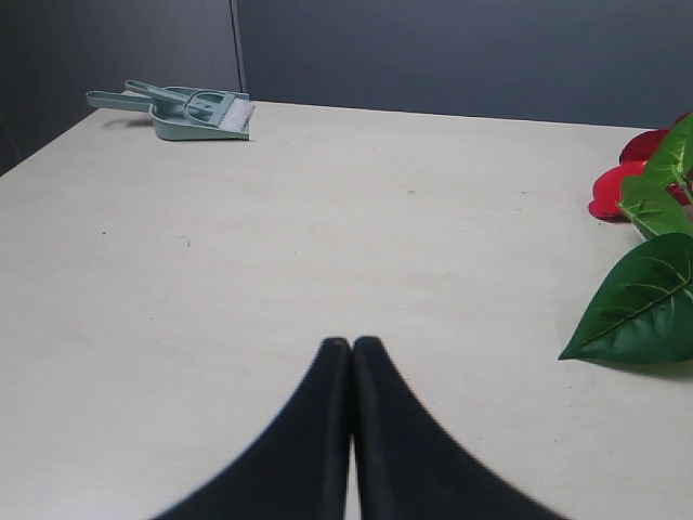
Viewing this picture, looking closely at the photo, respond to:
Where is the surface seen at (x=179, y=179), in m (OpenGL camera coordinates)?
(-0.157, 0.053, -0.507)

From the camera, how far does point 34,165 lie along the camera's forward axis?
522mm

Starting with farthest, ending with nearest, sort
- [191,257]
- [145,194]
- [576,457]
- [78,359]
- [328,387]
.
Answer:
1. [145,194]
2. [191,257]
3. [78,359]
4. [576,457]
5. [328,387]

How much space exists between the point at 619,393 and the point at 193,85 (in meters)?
0.709

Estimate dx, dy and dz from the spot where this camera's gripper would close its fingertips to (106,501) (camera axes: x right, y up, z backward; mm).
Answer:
(-117, -96, -140)

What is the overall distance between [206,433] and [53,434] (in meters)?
0.081

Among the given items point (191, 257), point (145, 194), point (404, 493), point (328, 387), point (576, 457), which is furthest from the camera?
point (145, 194)

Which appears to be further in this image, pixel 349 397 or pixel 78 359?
pixel 78 359

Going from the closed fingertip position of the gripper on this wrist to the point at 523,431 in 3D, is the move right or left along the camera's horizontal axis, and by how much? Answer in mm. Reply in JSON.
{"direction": "right", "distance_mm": 96}

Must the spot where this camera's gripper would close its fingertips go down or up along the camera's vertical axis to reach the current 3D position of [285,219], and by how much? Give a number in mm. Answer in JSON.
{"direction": "up", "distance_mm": 46}

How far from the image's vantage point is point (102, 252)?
1.359 feet

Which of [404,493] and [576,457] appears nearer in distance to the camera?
[404,493]

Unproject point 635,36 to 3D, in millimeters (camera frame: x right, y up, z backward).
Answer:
(366, 251, -679)

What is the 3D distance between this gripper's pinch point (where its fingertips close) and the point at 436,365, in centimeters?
22.3

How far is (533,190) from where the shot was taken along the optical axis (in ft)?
1.657

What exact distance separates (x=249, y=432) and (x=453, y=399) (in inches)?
4.60

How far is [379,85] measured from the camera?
75.7 centimetres

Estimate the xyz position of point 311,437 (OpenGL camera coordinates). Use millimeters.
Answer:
(-5, -29, -77)

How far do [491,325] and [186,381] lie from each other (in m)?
0.198

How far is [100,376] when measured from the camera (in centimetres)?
31.9

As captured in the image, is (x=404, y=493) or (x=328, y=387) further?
(x=328, y=387)

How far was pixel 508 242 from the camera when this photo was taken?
0.436 m

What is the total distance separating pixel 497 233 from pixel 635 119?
0.425 metres

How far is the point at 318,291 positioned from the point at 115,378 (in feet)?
0.462

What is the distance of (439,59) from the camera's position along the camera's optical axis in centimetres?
72.6

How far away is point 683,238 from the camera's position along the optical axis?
1.094ft

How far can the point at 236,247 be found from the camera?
16.65 inches
